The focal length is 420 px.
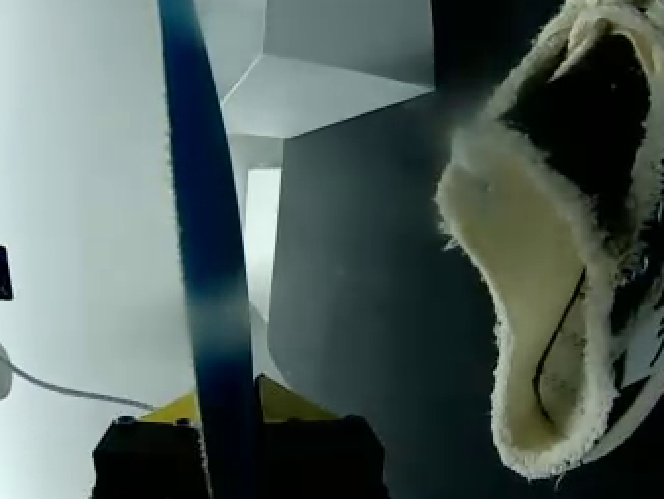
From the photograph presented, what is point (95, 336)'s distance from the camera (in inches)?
53.84

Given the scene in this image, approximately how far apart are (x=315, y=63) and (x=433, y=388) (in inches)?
9.86

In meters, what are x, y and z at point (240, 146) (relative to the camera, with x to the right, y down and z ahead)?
(-0.335, -0.387, 1.495)

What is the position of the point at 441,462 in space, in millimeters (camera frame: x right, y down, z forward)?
(89, 159, 278)

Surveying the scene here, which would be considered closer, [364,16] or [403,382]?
[364,16]

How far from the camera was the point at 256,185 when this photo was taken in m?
1.400

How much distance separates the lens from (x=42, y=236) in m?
1.221

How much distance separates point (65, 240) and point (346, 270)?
1.253 meters

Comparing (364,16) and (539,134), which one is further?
(364,16)

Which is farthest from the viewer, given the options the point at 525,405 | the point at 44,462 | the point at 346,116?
the point at 44,462

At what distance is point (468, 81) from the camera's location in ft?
0.886

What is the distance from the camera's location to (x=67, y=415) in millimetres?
1311

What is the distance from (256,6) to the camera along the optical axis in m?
0.559

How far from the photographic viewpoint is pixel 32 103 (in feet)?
3.630

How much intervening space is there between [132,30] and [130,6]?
3.71 inches

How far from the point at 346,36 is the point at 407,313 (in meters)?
0.221

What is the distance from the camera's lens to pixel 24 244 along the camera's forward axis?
3.922 feet
